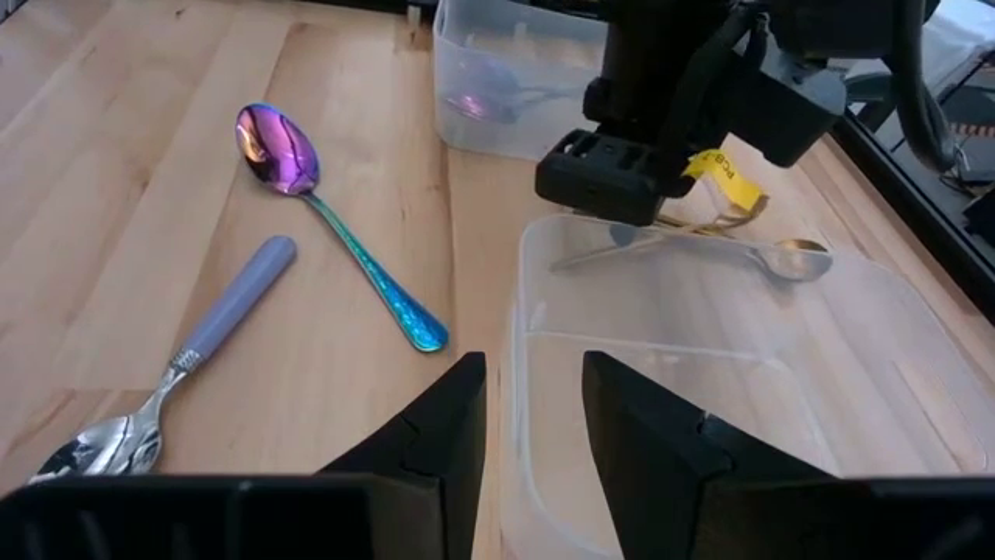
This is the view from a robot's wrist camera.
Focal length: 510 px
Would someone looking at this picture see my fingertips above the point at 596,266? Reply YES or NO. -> NO.
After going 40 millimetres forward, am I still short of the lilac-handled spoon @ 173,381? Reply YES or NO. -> YES
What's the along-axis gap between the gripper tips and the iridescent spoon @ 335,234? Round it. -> Counting only the direction the gripper points, the iridescent spoon @ 335,234 is ahead of the jaw tips by 20 centimetres.
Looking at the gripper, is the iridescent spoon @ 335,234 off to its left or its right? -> Measured against the claw, the iridescent spoon @ 335,234 lies left.
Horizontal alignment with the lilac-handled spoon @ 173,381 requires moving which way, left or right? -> To reach the lilac-handled spoon @ 173,381, the hand has to go left.
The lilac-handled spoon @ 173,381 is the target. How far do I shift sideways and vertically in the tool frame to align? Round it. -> The sideways and vertical offset from the gripper's axis to the lilac-handled spoon @ 173,381 is 15 centimetres left and 6 centimetres down.
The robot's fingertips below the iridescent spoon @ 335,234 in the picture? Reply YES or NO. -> YES.
